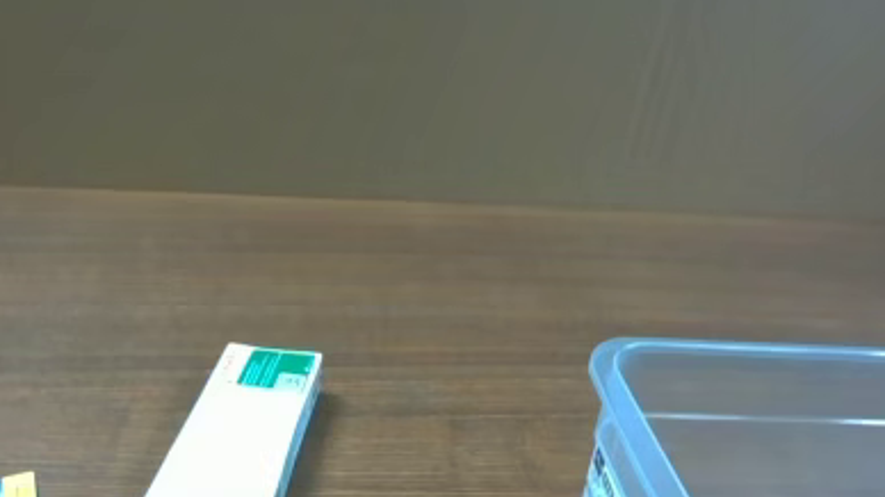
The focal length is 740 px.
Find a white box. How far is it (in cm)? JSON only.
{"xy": [220, 486], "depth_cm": 30.0}
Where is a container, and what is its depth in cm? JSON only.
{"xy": [883, 450], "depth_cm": 29.6}
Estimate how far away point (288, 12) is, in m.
0.547
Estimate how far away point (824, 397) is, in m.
0.281
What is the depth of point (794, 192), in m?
0.631
